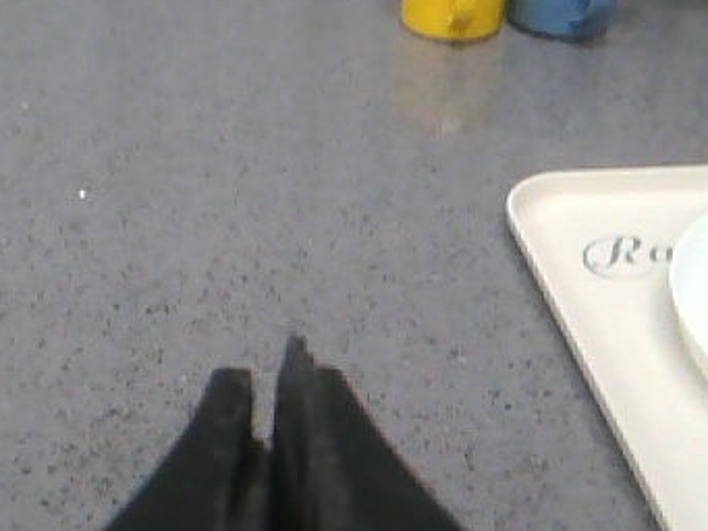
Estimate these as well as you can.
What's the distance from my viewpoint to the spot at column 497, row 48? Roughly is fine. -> 66 cm
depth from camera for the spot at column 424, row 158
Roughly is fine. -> 53 cm
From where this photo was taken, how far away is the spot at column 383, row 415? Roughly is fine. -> 37 cm
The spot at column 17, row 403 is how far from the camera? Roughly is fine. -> 36 cm
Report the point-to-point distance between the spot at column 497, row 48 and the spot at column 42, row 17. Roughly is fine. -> 30 cm
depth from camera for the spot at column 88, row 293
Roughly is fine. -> 42 cm
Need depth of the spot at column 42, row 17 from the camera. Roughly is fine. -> 67 cm
